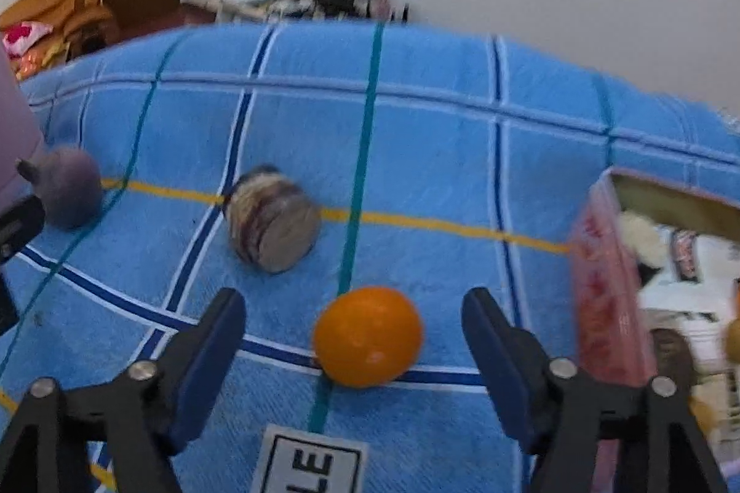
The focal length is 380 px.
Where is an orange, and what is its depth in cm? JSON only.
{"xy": [368, 336], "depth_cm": 11.9}
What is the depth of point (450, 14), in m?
1.324
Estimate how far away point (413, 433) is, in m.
0.114
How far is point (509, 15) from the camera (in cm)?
113.5
